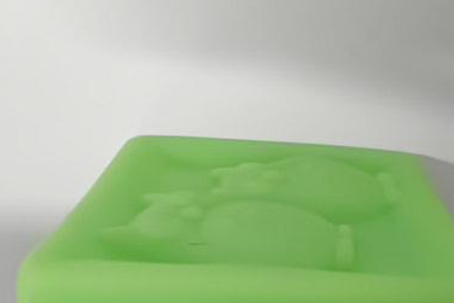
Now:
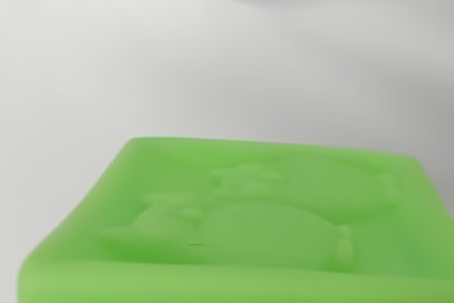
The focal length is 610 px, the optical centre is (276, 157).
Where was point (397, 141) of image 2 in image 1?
out of view
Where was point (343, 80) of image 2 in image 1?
out of view
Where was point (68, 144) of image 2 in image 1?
out of view
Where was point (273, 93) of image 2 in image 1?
out of view
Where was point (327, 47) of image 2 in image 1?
out of view
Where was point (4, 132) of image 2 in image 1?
out of view
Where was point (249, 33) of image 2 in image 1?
out of view
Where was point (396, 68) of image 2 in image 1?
out of view
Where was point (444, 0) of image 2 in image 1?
out of view
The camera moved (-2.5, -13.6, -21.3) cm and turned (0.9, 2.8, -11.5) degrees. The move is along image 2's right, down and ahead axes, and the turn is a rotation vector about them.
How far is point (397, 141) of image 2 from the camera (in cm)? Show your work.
In image 1: out of view, so can't triangulate
Estimated depth ~ 28.2 cm
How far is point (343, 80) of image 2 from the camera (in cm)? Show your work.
In image 1: out of view, so can't triangulate
Estimated depth ~ 27.5 cm
